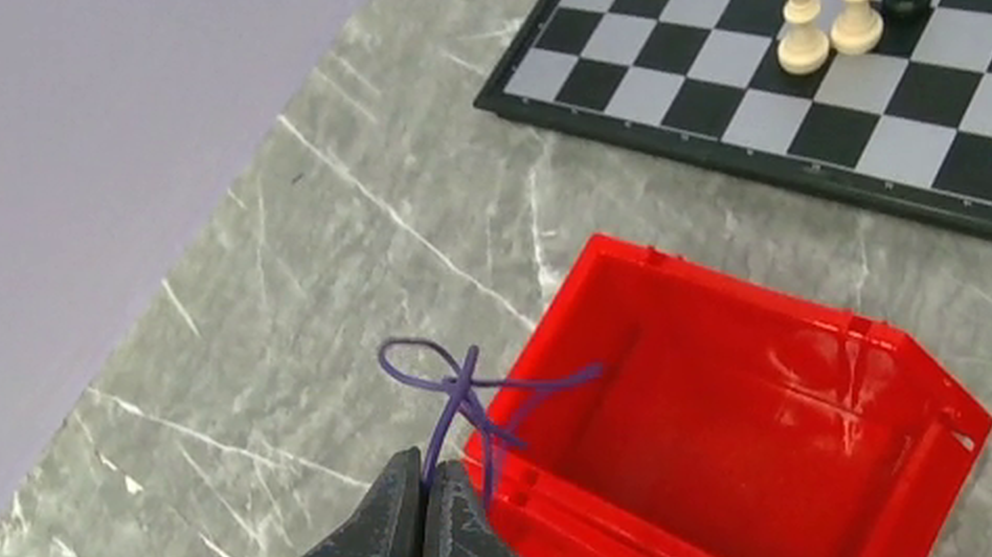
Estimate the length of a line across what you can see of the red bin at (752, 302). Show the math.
Physical span ≈ 18.7 cm
Opposite edges: (496, 396), (939, 537)
Span in pixels = √((939 - 496)² + (537 - 396)²) = 465 px
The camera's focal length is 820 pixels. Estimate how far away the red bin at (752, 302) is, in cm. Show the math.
Depth = focal length · physical span / span in pixels = 820 · 18.7 / 465 = 33.0 cm
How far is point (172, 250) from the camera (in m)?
0.587
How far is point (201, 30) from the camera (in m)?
0.540
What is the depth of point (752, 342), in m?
0.369
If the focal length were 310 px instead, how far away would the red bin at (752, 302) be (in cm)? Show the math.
Depth = focal length · physical span / span in pixels = 310 · 18.7 / 465 = 12.5 cm
